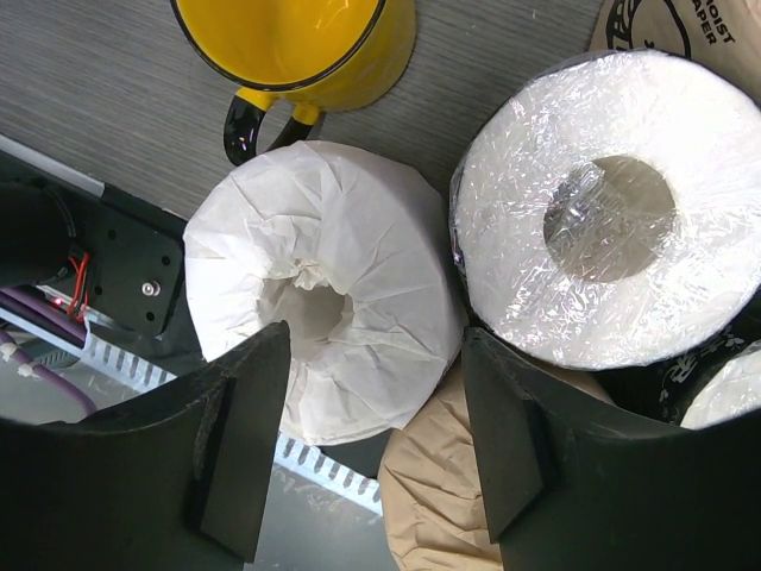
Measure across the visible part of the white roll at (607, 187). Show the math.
Actual size: about 9.7 cm
Endpoints: (607, 55), (607, 366)
Size in pixels = 366 - 55 = 311 px
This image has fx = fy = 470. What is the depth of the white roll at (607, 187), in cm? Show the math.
Depth = focal length * actual size / size in pixels = 470 * 9.7 / 311 = 14.7 cm
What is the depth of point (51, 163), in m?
0.297
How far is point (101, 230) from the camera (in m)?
0.292
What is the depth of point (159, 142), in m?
0.279
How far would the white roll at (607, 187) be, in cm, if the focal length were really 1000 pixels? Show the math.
Depth = focal length * actual size / size in pixels = 1000 * 9.7 / 311 = 31.2 cm
